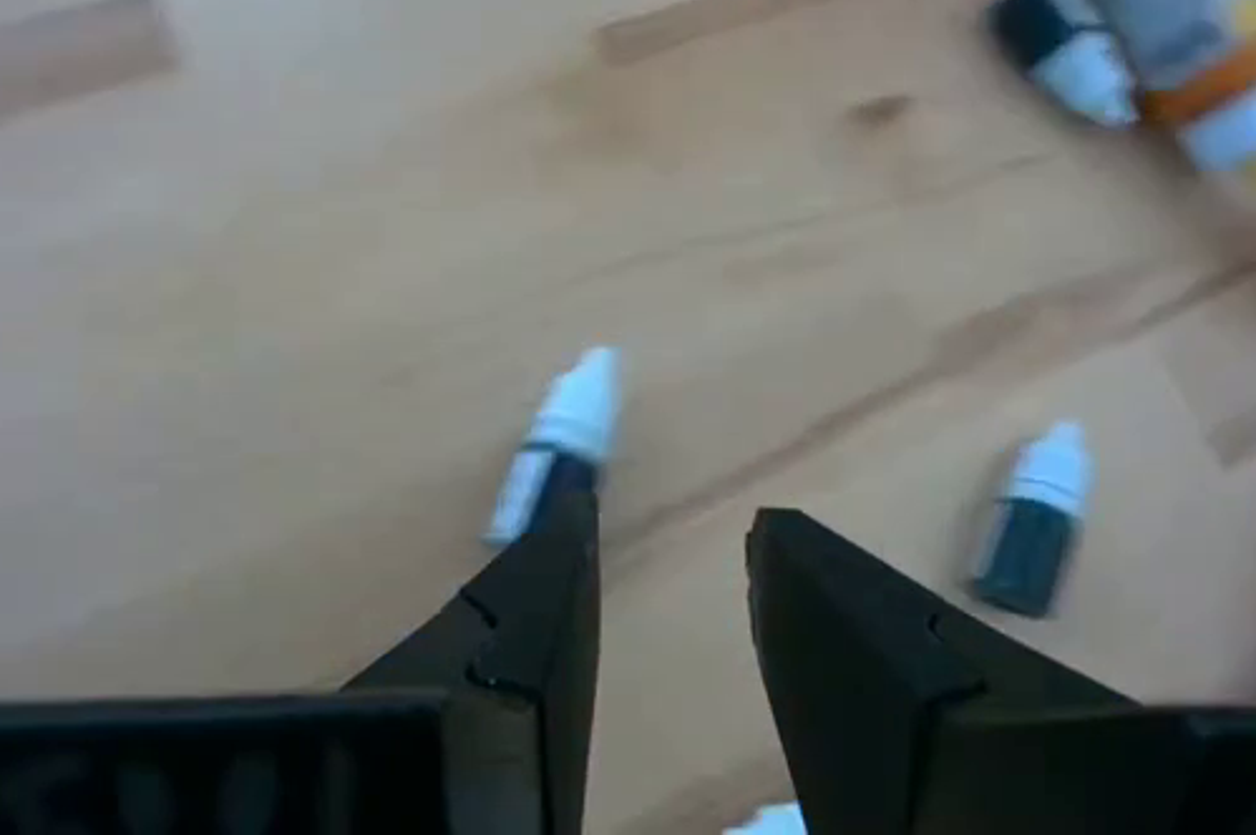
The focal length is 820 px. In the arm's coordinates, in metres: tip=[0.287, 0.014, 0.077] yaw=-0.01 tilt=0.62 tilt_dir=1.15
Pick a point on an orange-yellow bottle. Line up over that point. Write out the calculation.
Orange-yellow bottle: at (1191, 8)
Going straight down, the gripper lands at: (558, 546)
Offset right in the picture ≈ 0.160 m
Offset up in the picture ≈ 0.138 m
Picture right, in the arm's axes = (cos(yaw), sin(yaw)) = (cos(-0.01), sin(-0.01)) = (1.000, -0.010)
Picture up, in the arm's axes = (-sin(yaw), cos(yaw)) = (0.010, 1.000)
Move = offset right × picture right + offset up × picture up = 0.160 × (1.000, -0.010) + 0.138 × (0.010, 1.000) = (0.161, 0.136) m
Goal = tip + move = (0.287, 0.014) + (0.161, 0.136) = (0.448, 0.150) m
Distance to move = √(0.161² + 0.136²) = 0.211 m
Lined up before the move (within 0.02 m)? 0.211 ≥ 0.02, so no
